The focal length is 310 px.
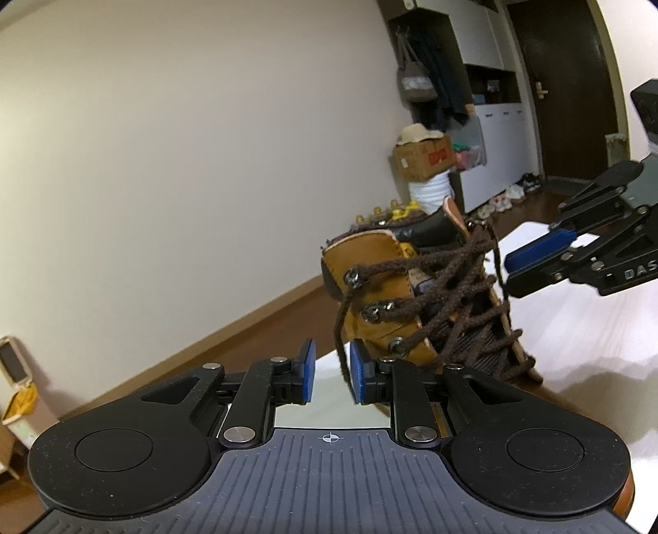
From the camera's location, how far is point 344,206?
1898 millimetres

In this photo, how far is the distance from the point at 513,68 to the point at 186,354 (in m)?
3.67

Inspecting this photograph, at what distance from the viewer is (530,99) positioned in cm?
232.2

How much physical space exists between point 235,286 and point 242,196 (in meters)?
0.49

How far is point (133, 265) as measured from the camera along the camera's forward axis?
131.5 cm

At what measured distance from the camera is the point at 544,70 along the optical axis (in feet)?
6.66

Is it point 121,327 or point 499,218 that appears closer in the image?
point 121,327

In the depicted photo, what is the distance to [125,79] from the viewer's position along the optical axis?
3.400 ft

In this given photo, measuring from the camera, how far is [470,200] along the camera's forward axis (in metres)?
2.08

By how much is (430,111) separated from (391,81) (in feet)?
1.26

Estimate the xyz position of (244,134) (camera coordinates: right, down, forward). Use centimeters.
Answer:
(-44.6, -71.4, 145.0)

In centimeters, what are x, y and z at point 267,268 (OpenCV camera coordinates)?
(-35.3, -1.8, 173.0)

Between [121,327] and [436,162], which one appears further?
[436,162]

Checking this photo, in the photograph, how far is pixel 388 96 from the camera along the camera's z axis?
185.2 centimetres

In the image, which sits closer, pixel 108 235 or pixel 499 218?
pixel 108 235

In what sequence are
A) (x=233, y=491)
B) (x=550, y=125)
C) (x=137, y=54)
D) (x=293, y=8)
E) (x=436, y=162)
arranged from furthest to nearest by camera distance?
(x=550, y=125)
(x=436, y=162)
(x=293, y=8)
(x=137, y=54)
(x=233, y=491)

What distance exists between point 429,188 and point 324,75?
3.217ft

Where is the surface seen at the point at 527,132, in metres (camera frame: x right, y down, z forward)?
(2.011, -1.425, 2.443)

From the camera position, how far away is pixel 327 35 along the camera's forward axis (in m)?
1.50

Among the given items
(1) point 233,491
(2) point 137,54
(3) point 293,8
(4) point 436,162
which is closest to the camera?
(1) point 233,491

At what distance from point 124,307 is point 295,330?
36.49 inches

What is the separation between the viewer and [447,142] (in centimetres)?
186.9

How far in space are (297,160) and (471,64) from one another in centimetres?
160.8
